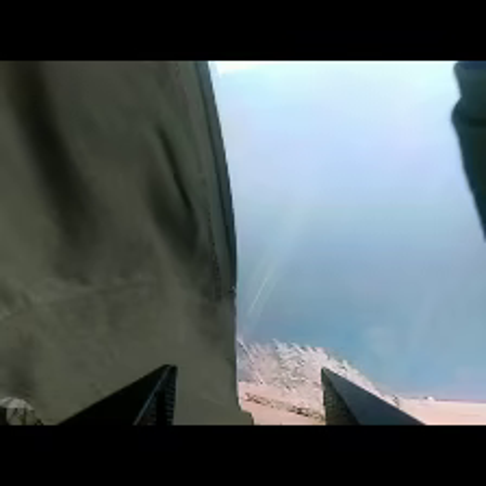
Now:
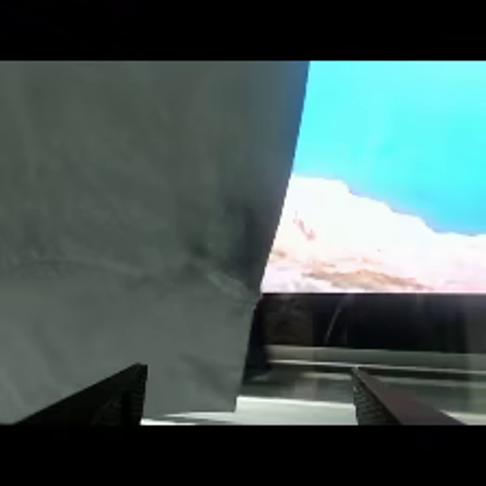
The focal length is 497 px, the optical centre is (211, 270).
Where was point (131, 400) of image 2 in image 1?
on the gripper
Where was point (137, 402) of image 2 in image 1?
on the gripper
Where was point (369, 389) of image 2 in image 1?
on the gripper
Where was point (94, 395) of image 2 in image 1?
on the gripper
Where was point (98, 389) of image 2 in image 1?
on the gripper
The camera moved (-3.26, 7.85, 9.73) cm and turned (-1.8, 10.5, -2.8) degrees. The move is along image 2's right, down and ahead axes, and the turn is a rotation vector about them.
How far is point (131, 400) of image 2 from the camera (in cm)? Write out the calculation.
In image 1: it moves with the camera, so can't triangulate
Depth ≈ 14.7 cm
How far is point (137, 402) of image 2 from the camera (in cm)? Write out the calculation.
In image 1: it moves with the camera, so can't triangulate
Depth ≈ 15.4 cm
